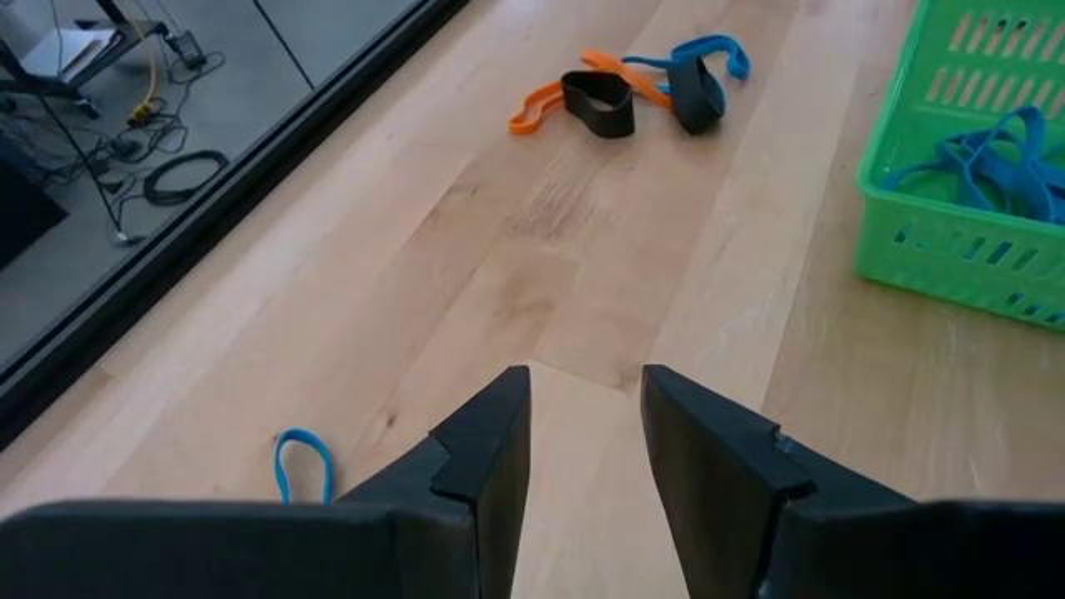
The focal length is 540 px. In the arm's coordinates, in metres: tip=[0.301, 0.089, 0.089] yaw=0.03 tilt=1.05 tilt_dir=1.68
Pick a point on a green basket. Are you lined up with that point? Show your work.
Green basket: pixel (974, 185)
Spot straight below the gripper: (607, 542)
Gap right in the picture: about 0.170 m
Gap up in the picture: about 0.130 m
Picture right, in the arm's axes = (cos(yaw), sin(yaw)) = (cos(0.03), sin(0.03)) = (1.000, 0.030)
Picture up, in the arm's axes = (-sin(yaw), cos(yaw)) = (-0.030, 1.000)
Move = gap right * picture right + gap up * picture up = 0.170 * (1.000, 0.030) + 0.130 * (-0.030, 1.000) = (0.166, 0.135) m
New position = tip + move = (0.301, 0.089) + (0.166, 0.135) = (0.467, 0.224) m
Distance to move = sqrt(0.166^2 + 0.135^2) = 0.214 m
Lined up (within 0.02 m)? 0.214 >= 0.02, so no
